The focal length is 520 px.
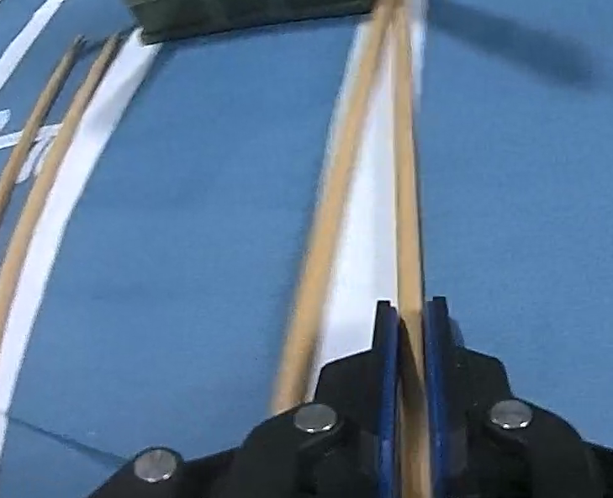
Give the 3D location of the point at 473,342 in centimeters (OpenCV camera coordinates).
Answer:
(4.2, 2.5, 12.7)

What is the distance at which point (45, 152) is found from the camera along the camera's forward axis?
226mm

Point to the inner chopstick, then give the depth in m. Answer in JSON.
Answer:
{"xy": [329, 214], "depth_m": 0.158}

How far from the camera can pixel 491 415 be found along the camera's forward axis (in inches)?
3.04

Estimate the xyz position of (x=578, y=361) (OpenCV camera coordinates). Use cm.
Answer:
(6.7, 3.0, 11.6)

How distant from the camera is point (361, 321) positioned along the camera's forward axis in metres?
0.140

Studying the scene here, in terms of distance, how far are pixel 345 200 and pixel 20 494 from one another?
14.9 centimetres

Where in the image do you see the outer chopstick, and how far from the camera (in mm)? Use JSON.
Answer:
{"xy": [413, 231], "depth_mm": 148}

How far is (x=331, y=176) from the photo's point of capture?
0.166 metres

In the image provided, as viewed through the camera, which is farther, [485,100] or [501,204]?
[485,100]

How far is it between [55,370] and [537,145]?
178 mm

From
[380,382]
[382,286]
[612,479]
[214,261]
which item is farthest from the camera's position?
[214,261]

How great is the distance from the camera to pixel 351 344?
137 millimetres

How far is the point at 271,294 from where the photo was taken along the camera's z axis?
15.2 cm

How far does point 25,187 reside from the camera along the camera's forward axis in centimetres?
21.7

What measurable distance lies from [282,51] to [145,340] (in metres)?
0.132

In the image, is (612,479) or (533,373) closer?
(612,479)

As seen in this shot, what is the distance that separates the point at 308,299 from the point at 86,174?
122 mm

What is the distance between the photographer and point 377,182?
162 millimetres
